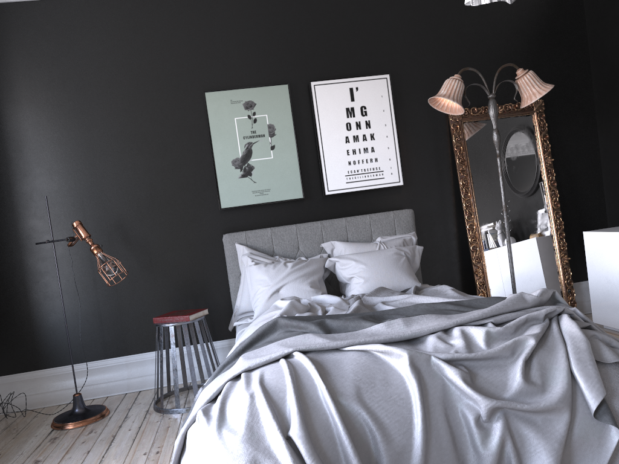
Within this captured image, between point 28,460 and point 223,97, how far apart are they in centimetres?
323

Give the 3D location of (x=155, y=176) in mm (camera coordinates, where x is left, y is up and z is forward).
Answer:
(1391, 595, 4827)

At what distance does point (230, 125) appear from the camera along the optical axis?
4860 mm

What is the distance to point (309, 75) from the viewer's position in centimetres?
500

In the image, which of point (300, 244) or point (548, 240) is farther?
point (548, 240)

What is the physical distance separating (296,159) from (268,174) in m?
0.30

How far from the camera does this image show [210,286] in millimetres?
4924

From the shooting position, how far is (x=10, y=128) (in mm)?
4641

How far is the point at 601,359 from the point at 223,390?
5.82 feet

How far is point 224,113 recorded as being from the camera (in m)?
4.85

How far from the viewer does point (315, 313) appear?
3394 millimetres

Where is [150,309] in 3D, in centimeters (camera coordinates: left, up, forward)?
(144, -61, 485)

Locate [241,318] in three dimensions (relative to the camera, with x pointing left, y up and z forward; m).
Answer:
(0.57, -0.64, 4.52)

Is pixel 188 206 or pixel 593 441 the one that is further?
pixel 188 206

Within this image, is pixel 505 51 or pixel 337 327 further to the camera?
pixel 505 51

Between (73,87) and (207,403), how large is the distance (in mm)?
3384

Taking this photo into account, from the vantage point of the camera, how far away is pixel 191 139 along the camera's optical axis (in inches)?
191

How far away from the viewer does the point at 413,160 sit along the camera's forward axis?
5.16 metres

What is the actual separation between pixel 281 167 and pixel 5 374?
305 centimetres

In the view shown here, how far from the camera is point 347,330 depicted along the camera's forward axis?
2.89 meters

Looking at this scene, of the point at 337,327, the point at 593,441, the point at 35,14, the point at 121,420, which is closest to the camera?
the point at 593,441

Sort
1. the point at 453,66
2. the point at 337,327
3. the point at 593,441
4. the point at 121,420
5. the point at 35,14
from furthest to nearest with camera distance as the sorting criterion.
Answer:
the point at 453,66
the point at 35,14
the point at 121,420
the point at 337,327
the point at 593,441

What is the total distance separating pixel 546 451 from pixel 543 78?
4199 mm
